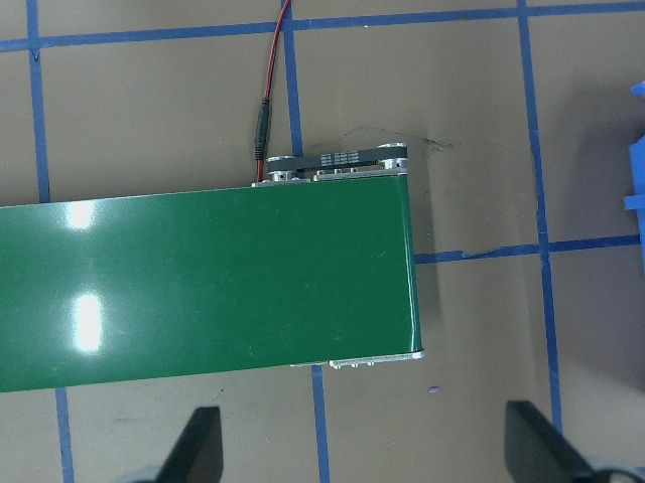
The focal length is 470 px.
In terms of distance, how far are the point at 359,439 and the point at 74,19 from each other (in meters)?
0.495

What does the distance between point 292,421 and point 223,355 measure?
122mm

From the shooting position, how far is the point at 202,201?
386 millimetres

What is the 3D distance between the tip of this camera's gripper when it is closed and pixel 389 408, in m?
0.328

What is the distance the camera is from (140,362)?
38.1 centimetres

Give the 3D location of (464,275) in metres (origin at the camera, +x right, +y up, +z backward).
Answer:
(0.137, -0.037, -0.469)

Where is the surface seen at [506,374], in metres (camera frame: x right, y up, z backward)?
(0.180, -0.138, -0.472)

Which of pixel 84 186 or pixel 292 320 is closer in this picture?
pixel 292 320

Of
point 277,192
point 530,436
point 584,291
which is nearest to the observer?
point 530,436

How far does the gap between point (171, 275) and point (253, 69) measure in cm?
21.6

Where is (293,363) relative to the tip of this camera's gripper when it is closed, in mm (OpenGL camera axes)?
(-40, -44, -228)

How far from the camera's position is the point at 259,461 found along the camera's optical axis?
1.498ft

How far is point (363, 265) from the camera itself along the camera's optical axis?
0.394 m

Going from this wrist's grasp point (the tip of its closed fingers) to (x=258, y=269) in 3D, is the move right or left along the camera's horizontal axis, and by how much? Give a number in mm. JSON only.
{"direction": "left", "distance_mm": 69}

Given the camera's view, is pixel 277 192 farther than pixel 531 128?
No

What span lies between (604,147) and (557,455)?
454mm

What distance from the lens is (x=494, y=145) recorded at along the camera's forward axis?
471 millimetres

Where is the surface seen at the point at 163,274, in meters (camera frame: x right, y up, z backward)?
(-0.136, -0.029, -0.384)

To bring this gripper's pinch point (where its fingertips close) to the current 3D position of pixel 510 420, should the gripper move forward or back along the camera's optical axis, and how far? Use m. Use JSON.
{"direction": "back", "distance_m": 0.018}

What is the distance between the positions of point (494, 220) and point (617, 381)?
21.2 centimetres

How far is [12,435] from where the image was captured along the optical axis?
44.0cm

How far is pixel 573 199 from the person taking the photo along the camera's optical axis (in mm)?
476

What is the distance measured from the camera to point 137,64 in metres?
0.449

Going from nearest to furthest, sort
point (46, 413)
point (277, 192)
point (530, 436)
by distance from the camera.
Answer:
point (530, 436) < point (277, 192) < point (46, 413)

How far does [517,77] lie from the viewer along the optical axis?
0.472 metres

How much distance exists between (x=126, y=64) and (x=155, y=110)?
5.2 cm
